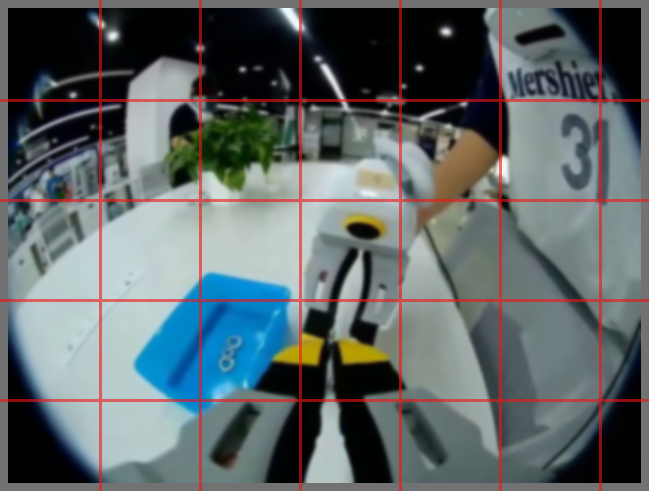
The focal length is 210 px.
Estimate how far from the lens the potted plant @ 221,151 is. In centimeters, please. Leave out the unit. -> 51.0
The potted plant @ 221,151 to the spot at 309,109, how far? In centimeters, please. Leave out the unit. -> 599.4
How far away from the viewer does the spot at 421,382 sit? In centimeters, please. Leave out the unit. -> 17.7
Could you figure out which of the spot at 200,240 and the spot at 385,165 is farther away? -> spot at 200,240
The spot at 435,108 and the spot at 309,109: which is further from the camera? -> spot at 309,109
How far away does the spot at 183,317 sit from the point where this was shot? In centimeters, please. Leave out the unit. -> 19.1
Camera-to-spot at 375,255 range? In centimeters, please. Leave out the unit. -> 17.5
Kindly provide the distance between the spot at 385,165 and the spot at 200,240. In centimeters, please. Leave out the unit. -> 45.5
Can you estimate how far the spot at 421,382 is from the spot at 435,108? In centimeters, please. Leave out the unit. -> 627.9
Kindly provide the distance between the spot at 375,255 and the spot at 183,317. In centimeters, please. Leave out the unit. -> 22.3
